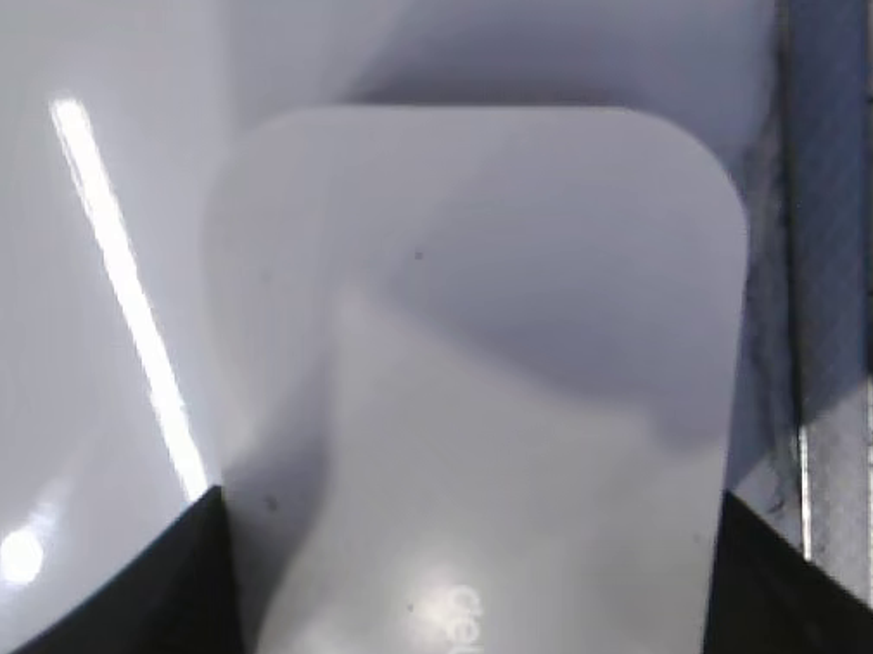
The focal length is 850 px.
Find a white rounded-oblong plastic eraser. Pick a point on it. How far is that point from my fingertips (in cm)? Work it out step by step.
Where the fingertips would meet: pixel (466, 537), depth ≈ 12.1 cm
White rounded-oblong plastic eraser: pixel (476, 305), depth ≈ 10.3 cm
Forward = object depth - fingertip depth = 10.3 - 12.1 = -1.8 cm
Right of the fingertips ≈ 0.1 cm
Down from the fingertips ≈ -3.2 cm
Straight-line distance = √(forward² + right² + down²) = √((-1.8)² + 0.1² + (-3.2)²) = 3.7 cm
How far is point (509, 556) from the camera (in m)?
0.114
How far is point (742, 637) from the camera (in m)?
0.092
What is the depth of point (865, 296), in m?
0.125
